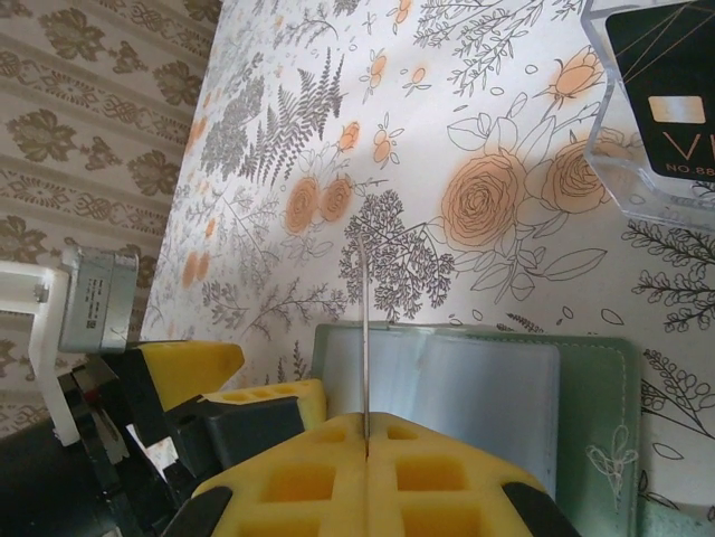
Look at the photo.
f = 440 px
**does the spot at <116, 44> sit further than 100 centimetres away from the lens
Answer yes or no.**
No

**Now find how far the spot at <613, 58> is from the spot at <537, 157>. No need to be exact. Don't use digits.**
Six centimetres

**How much more remote from the camera is the spot at <407, 250> than the spot at <583, 205>? No need to be exact. Don't use digits.**
Six centimetres

